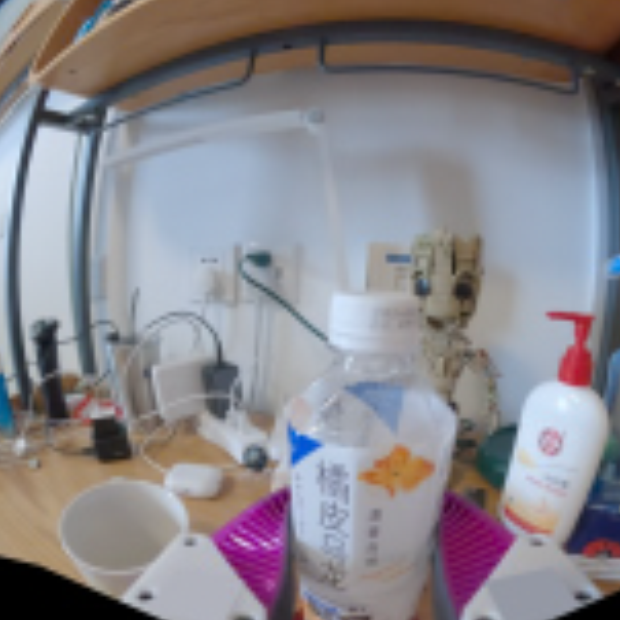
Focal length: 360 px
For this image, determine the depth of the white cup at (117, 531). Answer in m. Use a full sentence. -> From the viewpoint of this photo, the white cup at (117, 531) is 0.186 m away.
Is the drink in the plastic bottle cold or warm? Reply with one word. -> Unknown
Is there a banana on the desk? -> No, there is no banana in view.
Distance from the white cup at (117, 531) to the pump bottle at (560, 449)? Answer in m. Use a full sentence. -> A straight line from the pump bottle at (560, 449) to the white cup at (117, 531) would be 0.316 m long.
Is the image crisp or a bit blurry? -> The image is a bit blurry, with fine details looking soft.
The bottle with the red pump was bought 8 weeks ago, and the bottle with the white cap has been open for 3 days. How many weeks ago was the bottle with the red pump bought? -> 8 weeks ago
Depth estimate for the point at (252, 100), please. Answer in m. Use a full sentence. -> Looking through the camera, the point at (252, 100) is about 0.471 m away.
